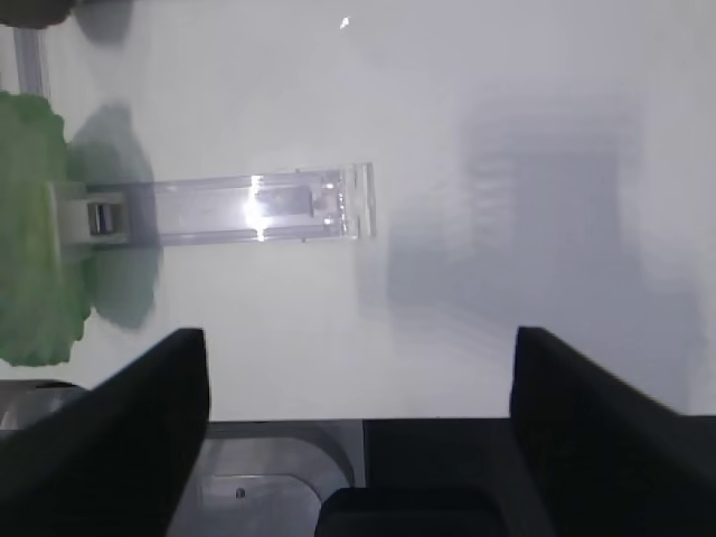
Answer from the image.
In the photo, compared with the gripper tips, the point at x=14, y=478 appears lower.
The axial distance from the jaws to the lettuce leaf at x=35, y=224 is 12 centimeters.
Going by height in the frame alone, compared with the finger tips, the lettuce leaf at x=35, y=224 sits higher.
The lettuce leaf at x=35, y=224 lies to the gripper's left.
